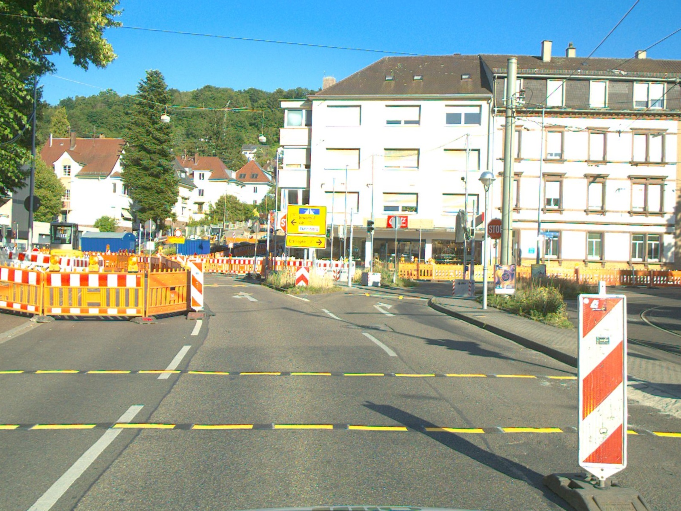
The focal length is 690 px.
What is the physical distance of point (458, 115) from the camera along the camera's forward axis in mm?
52982

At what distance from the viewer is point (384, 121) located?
1936 inches

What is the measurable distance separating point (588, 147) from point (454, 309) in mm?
33454

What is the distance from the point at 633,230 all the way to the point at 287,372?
4447 cm

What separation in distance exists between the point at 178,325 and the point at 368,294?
43.4 ft

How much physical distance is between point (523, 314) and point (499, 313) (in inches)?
24.6

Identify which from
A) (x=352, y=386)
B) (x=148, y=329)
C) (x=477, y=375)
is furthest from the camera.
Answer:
(x=148, y=329)

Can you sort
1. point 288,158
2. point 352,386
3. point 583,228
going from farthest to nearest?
point 288,158
point 583,228
point 352,386

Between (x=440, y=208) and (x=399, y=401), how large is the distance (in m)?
41.9

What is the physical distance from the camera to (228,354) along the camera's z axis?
1054 cm

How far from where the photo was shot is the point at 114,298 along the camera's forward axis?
72.0 feet

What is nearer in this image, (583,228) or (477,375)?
(477,375)

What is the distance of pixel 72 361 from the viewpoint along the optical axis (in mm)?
9630

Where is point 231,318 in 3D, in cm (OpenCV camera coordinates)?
(-263, 144, 1651)

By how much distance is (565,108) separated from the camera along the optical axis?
1875 inches

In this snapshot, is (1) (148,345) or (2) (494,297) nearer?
(1) (148,345)

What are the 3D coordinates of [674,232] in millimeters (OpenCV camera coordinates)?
(23086, -1492, 47848)

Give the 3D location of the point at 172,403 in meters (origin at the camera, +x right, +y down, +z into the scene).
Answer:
(-1.69, 1.41, 6.88)

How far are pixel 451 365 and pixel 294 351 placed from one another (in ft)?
8.21

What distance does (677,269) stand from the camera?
41614 millimetres

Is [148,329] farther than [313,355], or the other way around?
[148,329]

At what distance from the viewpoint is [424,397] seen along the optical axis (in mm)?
7450

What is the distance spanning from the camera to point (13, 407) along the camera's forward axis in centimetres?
675
